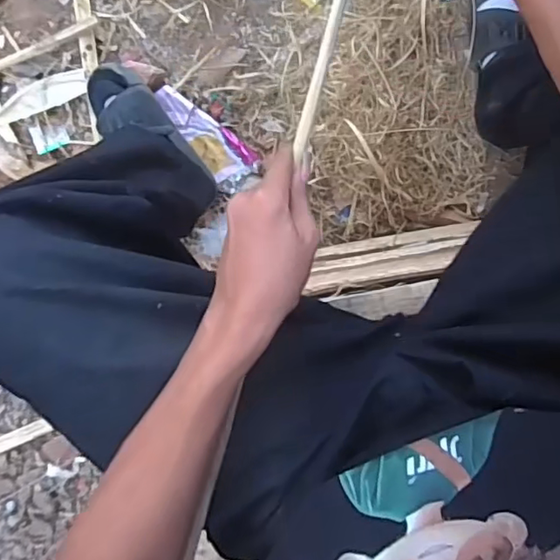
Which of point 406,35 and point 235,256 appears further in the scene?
point 406,35

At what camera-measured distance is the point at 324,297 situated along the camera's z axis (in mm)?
582

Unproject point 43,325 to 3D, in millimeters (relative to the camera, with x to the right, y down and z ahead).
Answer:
(-153, 23, 411)

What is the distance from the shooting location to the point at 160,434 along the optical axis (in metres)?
0.405

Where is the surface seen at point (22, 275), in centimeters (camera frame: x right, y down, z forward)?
(-16.6, -1.1, 40.1)

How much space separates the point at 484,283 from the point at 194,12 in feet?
2.176

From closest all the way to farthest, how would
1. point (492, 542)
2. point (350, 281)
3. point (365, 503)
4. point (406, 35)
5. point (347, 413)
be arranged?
point (492, 542) < point (365, 503) < point (347, 413) < point (350, 281) < point (406, 35)

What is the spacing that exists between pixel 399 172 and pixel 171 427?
544mm

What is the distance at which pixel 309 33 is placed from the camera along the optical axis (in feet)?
2.663

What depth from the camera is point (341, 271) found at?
61.9cm

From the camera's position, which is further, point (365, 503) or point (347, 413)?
point (347, 413)

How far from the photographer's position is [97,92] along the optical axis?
836mm

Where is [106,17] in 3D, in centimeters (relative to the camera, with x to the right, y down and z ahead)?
(-27.8, -43.4, 86.6)

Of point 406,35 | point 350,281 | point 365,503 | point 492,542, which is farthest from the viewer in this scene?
point 406,35

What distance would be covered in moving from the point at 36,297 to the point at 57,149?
58.7 centimetres

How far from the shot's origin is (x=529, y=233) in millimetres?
452

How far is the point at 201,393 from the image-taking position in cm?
39.6

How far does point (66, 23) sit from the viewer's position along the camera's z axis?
883 mm

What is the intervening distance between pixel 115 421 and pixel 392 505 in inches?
8.03

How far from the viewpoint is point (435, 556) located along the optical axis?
0.334 meters

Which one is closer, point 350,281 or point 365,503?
point 365,503

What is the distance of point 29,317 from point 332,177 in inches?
21.53

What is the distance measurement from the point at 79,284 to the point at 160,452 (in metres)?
0.125
